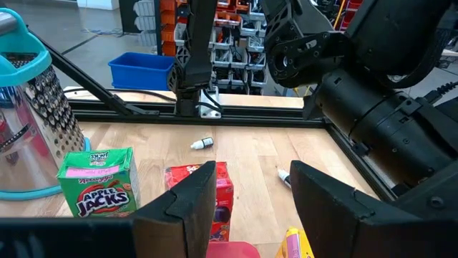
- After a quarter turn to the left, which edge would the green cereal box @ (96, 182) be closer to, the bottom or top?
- Bottom.
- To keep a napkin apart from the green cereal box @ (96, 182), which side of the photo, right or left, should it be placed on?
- Right.
